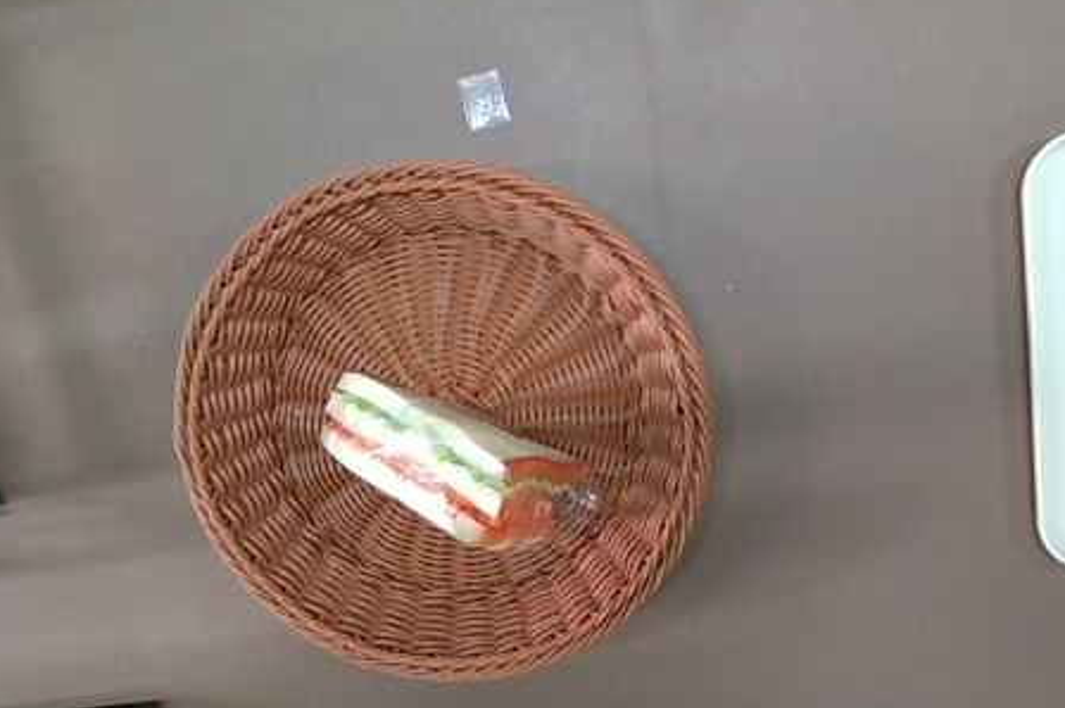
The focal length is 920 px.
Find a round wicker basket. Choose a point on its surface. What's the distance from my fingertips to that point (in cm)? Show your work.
Where the fingertips would meet: pixel (566, 696), depth ≈ 16.3 cm
Round wicker basket: pixel (274, 326), depth ≈ 52.9 cm
Ahead = object depth - fingertip depth = 52.9 - 16.3 = 36.6 cm
Right of the fingertips ≈ -19.5 cm
Down from the fingertips ≈ -9.5 cm
Total distance = √(ahead² + right² + down²) = √(36.6² + (-19.5)² + (-9.5)²) = 42.5 cm
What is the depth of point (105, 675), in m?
0.597
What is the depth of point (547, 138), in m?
0.532
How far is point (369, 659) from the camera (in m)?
0.534
